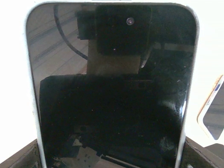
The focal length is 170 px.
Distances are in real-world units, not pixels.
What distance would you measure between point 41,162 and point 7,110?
0.526ft

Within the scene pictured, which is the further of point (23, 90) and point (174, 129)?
point (23, 90)

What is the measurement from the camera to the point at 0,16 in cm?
21.5

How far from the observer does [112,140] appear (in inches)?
3.24

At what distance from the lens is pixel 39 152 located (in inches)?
3.29

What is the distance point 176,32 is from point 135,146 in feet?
0.184

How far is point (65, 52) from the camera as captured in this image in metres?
0.071

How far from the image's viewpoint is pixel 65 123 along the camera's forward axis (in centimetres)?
8.0

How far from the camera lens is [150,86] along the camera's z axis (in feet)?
0.249

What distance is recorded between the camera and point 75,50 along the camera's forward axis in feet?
0.234

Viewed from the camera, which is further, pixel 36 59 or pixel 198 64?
pixel 198 64

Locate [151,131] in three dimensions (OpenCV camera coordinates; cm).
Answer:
(1.9, 2.3, 8.1)

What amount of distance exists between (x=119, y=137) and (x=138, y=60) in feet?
0.127

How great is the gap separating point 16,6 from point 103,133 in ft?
0.758

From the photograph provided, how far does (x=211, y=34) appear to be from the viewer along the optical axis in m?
0.392

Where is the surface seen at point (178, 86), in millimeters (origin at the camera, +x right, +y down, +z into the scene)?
(30, 1, 76)

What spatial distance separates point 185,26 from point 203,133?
14.11 inches

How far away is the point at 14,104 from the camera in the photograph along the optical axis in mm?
214

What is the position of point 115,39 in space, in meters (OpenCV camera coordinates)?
(0.001, -0.019, 0.070)

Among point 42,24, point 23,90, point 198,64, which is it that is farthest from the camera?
point 198,64

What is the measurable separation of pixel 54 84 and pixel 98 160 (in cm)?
4.5

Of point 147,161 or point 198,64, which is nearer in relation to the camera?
point 147,161

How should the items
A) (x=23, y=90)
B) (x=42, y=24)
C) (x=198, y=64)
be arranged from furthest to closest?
(x=198, y=64) > (x=23, y=90) > (x=42, y=24)
